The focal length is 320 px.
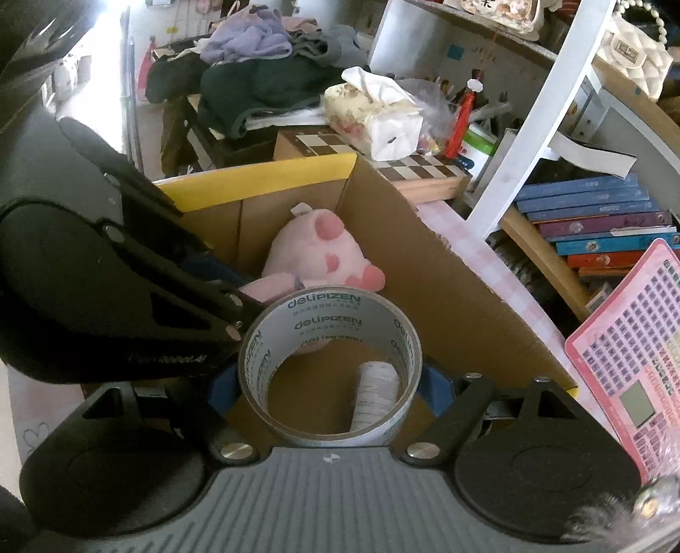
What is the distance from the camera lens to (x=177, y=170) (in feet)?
2.023

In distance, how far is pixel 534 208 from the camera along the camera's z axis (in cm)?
43.2

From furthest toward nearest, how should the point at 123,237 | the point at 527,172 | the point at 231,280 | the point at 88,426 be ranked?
the point at 527,172, the point at 231,280, the point at 123,237, the point at 88,426

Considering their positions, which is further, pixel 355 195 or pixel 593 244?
pixel 593 244

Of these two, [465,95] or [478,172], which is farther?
[478,172]

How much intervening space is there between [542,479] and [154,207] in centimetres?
15.7

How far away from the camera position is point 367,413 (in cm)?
20.0

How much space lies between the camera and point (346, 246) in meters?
0.232

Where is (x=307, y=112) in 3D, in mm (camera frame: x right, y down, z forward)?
(-34, -268, 445)

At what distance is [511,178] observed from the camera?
37.6cm

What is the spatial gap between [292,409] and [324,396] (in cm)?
2.7

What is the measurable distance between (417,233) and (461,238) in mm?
245

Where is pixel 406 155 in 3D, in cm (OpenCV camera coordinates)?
(11.0, -18.3, 42.1)

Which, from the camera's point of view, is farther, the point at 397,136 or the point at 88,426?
the point at 397,136

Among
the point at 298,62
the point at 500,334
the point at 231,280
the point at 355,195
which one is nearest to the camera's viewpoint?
the point at 231,280

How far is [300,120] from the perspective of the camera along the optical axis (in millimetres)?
440

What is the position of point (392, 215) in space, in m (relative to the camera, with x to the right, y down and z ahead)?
(0.047, -0.051, 0.231)

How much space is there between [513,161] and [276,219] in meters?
0.341

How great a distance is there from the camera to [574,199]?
37.0 cm

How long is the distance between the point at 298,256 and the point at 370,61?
602 millimetres

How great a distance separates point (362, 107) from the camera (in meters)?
0.365

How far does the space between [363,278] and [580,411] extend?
191 millimetres

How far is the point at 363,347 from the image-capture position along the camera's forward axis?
27.1 centimetres
